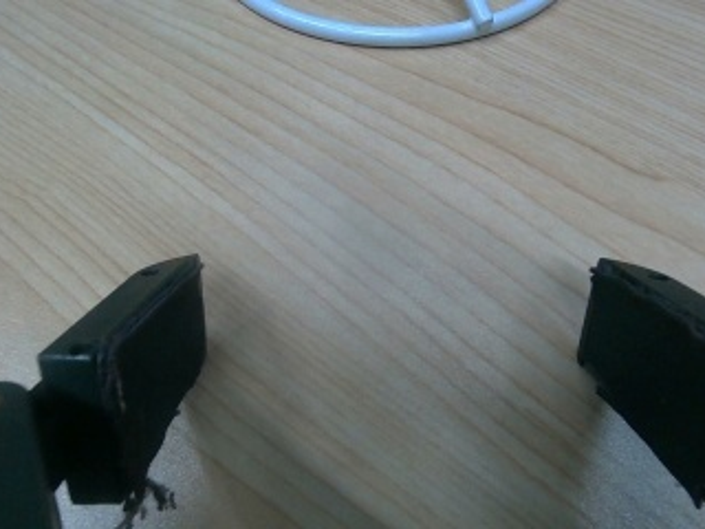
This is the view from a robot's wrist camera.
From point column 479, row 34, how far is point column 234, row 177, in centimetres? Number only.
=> 8.7
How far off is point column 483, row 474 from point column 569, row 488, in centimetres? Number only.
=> 1.6
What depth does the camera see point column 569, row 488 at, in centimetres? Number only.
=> 9.1
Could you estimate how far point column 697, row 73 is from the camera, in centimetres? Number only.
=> 14.3
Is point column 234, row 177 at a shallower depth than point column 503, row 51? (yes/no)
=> yes
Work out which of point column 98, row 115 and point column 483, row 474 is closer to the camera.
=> point column 483, row 474
